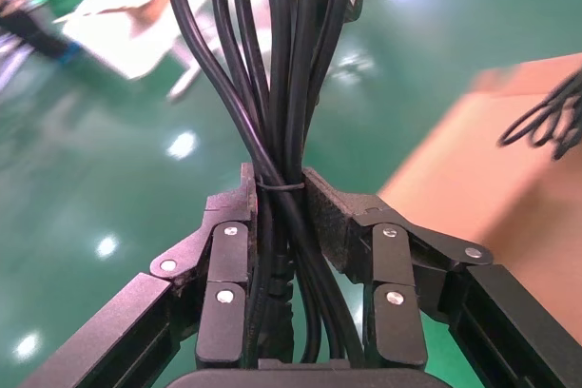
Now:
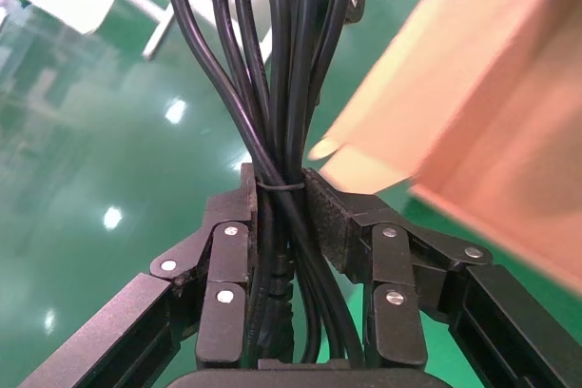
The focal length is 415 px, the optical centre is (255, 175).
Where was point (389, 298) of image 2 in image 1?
on the gripper
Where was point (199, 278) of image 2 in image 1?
on the gripper
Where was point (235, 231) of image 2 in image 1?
on the gripper
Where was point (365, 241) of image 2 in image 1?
on the gripper
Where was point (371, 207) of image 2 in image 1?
on the gripper
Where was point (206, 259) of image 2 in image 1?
on the gripper
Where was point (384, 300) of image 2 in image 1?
on the gripper
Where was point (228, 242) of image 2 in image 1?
on the gripper
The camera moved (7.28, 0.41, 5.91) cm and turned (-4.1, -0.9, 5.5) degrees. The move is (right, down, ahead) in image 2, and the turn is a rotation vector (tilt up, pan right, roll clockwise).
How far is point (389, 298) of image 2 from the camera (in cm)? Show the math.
In image 1: it moves with the camera, so can't triangulate
Estimated depth ≈ 9.0 cm
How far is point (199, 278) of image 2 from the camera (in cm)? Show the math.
In image 1: it moves with the camera, so can't triangulate
Estimated depth ≈ 10.7 cm
